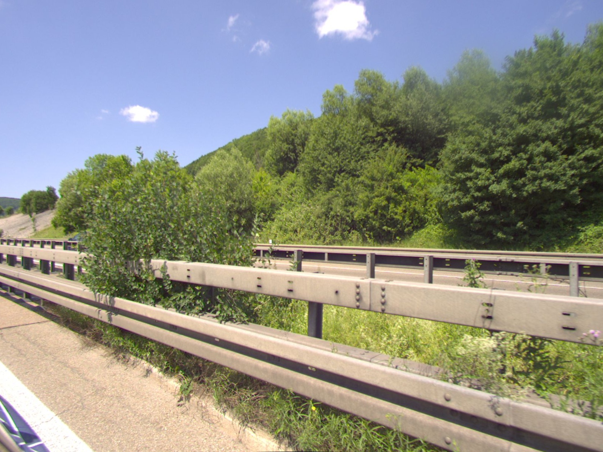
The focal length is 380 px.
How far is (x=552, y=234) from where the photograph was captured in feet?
65.0

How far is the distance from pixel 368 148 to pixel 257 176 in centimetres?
1215

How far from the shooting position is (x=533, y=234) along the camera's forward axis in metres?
20.5

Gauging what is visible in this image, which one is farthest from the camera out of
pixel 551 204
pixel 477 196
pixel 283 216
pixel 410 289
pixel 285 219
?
pixel 283 216

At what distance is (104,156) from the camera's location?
203ft

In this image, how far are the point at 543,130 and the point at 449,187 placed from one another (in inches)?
215

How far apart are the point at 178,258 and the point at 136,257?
1.77 ft

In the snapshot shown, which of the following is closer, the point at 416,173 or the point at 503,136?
the point at 503,136

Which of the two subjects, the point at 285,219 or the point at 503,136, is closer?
the point at 503,136

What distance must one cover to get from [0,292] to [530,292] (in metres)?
13.0

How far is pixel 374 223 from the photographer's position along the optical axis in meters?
26.4

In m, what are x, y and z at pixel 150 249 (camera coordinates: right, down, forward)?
(-1.61, 0.24, 4.01)

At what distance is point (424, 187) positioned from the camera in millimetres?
26788

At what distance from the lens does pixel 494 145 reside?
20156mm

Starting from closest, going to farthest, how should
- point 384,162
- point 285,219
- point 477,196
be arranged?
point 477,196, point 384,162, point 285,219

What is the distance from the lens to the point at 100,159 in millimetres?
60763

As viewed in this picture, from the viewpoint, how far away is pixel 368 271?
486 cm

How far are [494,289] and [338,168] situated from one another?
23152 mm

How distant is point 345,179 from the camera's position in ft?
103

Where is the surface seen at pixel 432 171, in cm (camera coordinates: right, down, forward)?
(965, -389, 2755)

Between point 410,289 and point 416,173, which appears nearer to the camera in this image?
point 410,289

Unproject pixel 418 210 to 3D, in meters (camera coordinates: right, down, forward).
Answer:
(8.06, -1.01, 25.79)

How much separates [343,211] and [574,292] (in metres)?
25.1
